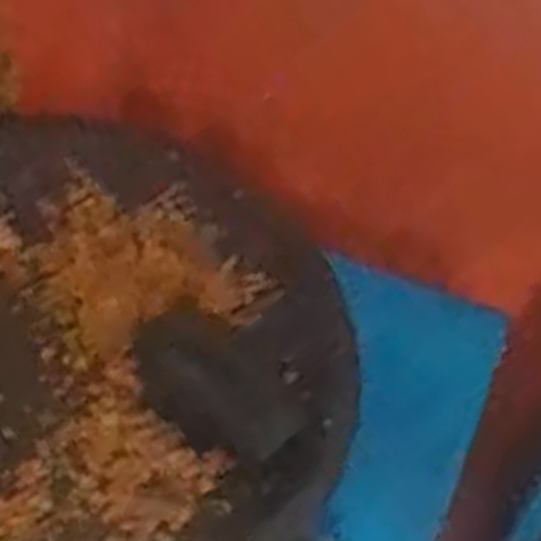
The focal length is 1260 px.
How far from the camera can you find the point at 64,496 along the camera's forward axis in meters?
0.64

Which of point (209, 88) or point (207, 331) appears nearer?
point (207, 331)

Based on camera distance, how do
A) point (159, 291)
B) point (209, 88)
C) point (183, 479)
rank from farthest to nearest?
1. point (209, 88)
2. point (159, 291)
3. point (183, 479)

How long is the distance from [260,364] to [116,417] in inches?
3.31

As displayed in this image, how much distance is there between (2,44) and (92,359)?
0.842ft

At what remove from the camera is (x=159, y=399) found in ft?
2.26

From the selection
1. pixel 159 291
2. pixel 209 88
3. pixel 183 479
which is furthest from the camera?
pixel 209 88

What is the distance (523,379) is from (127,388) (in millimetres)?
368

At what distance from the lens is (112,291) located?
2.420ft

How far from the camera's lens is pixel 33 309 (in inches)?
28.59

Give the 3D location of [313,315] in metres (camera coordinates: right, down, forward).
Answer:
(0.023, 0.025, 0.701)

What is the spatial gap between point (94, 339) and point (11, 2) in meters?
0.25

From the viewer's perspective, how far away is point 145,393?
69.1 cm

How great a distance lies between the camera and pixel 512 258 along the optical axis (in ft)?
3.23

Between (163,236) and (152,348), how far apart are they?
0.08 meters

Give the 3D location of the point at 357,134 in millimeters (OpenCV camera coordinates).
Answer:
(63, -99, 955)

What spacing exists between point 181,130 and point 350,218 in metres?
0.15

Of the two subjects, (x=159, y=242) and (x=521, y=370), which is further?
(x=521, y=370)

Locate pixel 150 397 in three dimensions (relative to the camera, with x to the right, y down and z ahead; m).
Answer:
(-0.066, 0.070, 0.689)

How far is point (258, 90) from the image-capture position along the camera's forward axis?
0.93 metres

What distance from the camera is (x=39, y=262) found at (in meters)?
0.75

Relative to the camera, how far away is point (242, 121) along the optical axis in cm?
94.5

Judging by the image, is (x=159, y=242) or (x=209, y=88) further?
(x=209, y=88)
